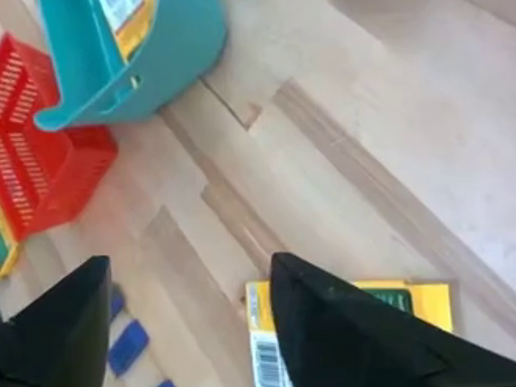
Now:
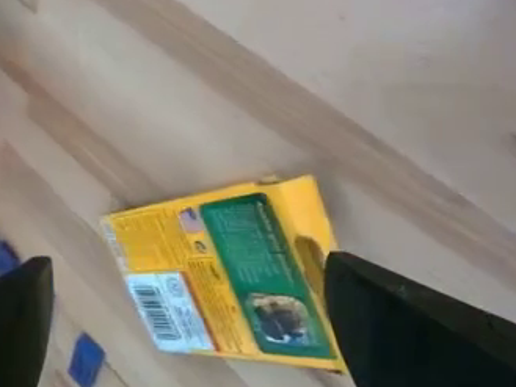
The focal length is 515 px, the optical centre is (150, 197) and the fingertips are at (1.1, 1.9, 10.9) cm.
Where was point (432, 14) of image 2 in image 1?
out of view
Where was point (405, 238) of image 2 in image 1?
[500, 340]
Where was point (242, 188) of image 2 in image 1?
[391, 283]
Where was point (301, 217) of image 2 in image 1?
[431, 310]
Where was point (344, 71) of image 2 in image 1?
[484, 230]
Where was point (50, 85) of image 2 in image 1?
[237, 181]
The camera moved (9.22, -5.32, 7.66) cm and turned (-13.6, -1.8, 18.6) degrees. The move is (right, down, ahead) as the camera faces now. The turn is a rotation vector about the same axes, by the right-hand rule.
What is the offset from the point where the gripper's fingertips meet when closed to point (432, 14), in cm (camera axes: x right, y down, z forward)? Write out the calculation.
Same point in image 1: out of view, so can't triangulate
Depth by eye ≈ 11.8 cm
Right of the camera = (x - centre x) · depth / focal length = (432 - 150) · 11.8 / 515 = 6.5 cm
Down from the camera = (y - centre y) · depth / focal length = (14 - 197) · 11.8 / 515 = -4.2 cm
Offset = (right, down, depth) - fingertips = (6.5, -4.2, 11.8) - (1.1, 1.9, 10.9) = (5.4, -6.1, 0.9) cm
Between the fingers? no
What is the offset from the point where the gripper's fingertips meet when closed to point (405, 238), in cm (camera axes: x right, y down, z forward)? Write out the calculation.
Same point in image 1: (500, 340)
Lens distortion: small
With the camera's turn undone = (500, 340) rotated by (13.6, 1.8, -18.6) degrees = (528, 97)
Parallax in y = 97 - 238 = -141 px
Pixels from centre = 97 - 197 = -100 px
Depth = (focal length · move down - pixels from centre · move ahead) / parallax = (515 · (-5.32) - (-100) · 7.66) / (-141) = (-2739.8 - (-766)) / (-141) = -1973.8 / (-141) = 14.0 cm
Right of the camera = (x - centre x) · depth / focal length = (405 - 150) · 14.0 / 515 = 6.9 cm
Down from the camera = (y - centre y) · depth / focal length = (238 - 197) · 14.0 / 515 = 1.1 cm
Offset = (right, down, depth) - fingertips = (6.9, 1.1, 14.0) - (1.1, 1.9, 10.9) = (5.8, -0.8, 3.1) cm
Between the fingers? no
